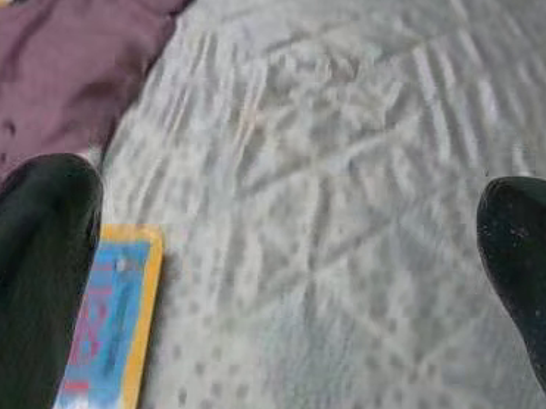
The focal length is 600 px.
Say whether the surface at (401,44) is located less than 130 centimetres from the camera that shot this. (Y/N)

Y

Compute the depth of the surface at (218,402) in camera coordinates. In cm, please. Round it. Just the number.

39

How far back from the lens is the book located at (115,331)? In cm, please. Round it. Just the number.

40

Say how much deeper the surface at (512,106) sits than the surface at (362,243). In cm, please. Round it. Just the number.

17

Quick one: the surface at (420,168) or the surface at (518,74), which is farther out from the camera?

surface at (518,74)

